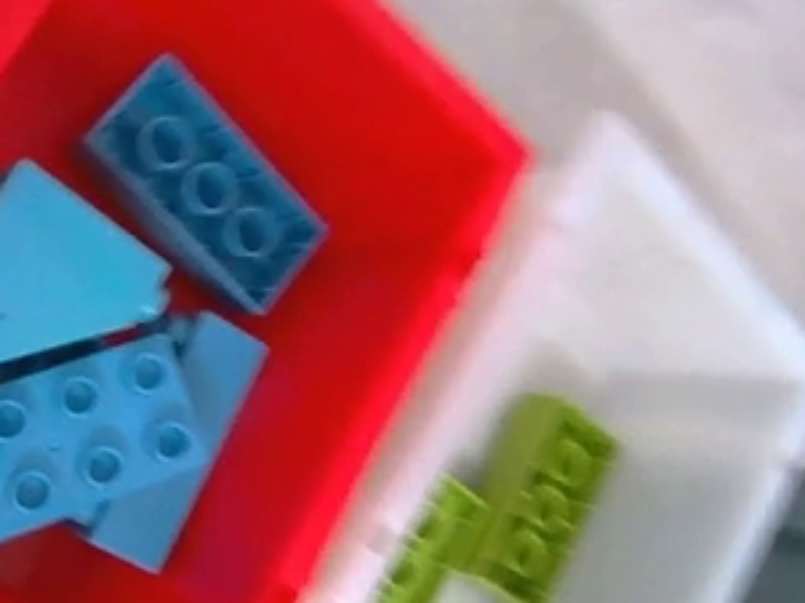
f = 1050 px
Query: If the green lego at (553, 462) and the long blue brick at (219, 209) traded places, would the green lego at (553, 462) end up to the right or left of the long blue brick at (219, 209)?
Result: Left.
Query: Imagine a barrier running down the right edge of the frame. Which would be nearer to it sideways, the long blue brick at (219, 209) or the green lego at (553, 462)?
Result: The green lego.
